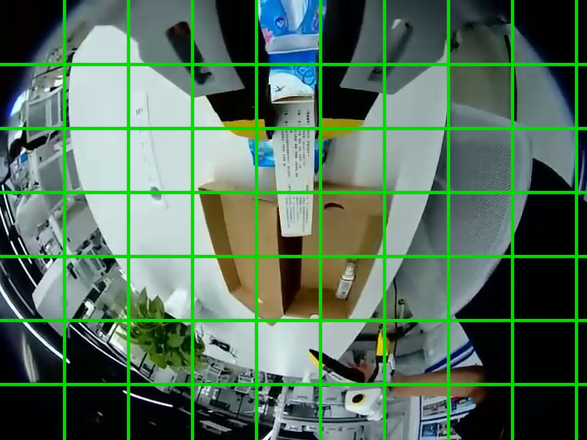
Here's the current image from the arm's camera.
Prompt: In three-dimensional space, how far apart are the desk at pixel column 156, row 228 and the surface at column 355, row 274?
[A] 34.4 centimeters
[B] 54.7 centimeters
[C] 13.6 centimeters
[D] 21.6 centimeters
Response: [B]

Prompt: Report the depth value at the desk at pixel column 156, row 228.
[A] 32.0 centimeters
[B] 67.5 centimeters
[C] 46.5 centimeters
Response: [C]

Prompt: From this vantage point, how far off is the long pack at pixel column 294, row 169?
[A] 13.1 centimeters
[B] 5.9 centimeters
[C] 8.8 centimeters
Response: [A]

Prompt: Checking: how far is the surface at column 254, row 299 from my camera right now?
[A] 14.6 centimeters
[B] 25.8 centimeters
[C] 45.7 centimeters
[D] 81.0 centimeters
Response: [C]

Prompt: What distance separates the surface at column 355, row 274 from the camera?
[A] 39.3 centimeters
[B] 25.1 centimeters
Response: [A]

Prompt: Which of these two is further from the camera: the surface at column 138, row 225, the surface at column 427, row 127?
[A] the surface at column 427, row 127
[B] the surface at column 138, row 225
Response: [B]

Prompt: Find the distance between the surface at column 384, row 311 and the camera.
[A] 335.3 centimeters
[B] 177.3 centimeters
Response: [B]

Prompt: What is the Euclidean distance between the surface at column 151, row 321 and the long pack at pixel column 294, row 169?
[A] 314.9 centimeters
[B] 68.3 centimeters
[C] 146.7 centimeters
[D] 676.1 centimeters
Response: [B]

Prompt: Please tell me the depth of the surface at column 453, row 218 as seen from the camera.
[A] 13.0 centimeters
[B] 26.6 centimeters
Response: [B]

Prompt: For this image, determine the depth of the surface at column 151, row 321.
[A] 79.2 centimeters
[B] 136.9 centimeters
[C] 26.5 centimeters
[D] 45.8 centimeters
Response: [D]

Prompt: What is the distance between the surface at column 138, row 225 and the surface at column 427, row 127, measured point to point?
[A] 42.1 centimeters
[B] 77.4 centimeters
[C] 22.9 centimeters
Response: [B]

